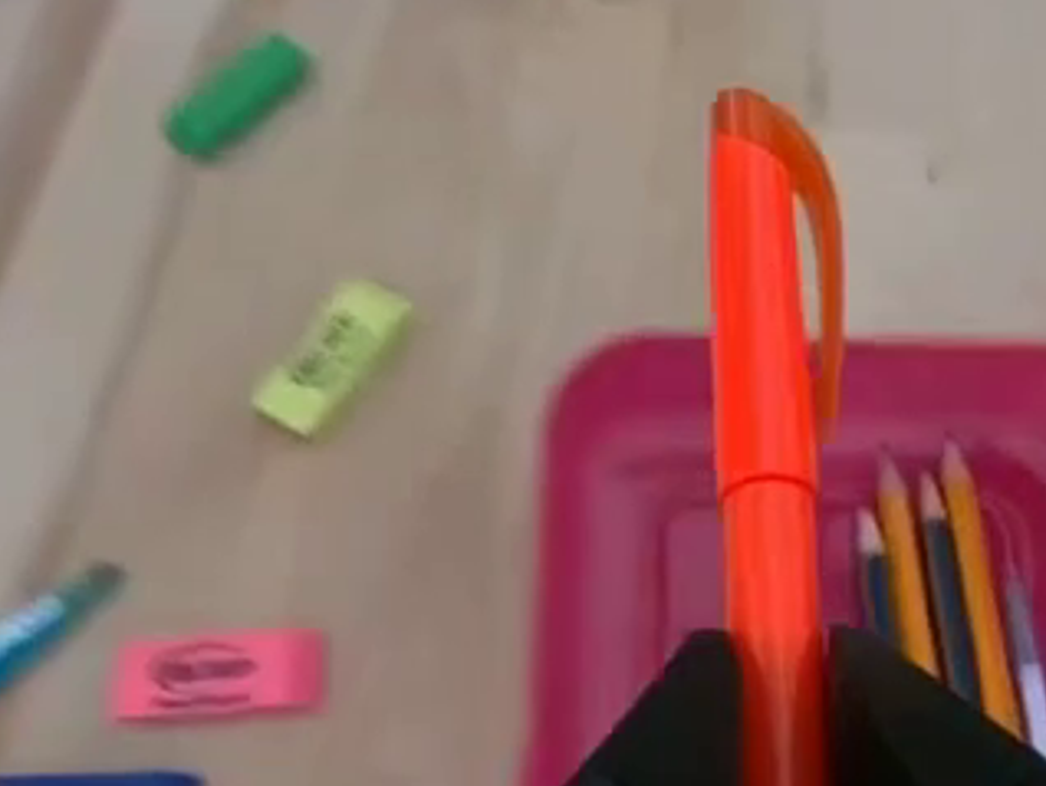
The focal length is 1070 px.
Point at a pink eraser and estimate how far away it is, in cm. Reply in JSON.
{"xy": [228, 675], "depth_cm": 25.7}
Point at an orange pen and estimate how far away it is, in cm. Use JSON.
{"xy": [764, 156], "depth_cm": 13.9}
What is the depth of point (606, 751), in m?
0.077
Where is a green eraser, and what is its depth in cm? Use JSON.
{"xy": [258, 77], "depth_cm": 33.4}
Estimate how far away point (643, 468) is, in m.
0.264
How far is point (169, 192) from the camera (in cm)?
32.5
